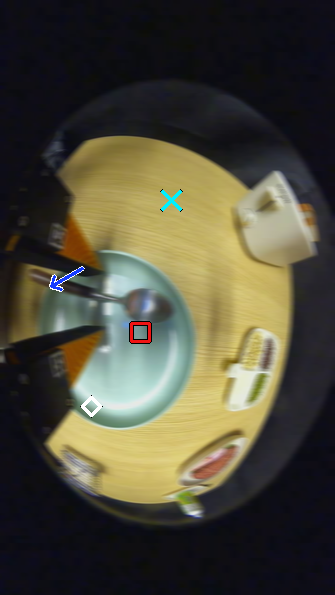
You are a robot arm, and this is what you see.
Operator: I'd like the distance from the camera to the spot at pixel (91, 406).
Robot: 144 mm or so.
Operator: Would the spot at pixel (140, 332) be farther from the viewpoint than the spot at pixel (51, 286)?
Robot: Yes
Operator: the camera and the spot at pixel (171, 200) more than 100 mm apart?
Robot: Yes
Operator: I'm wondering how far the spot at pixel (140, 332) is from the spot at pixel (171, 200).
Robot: Looks like 211 mm.
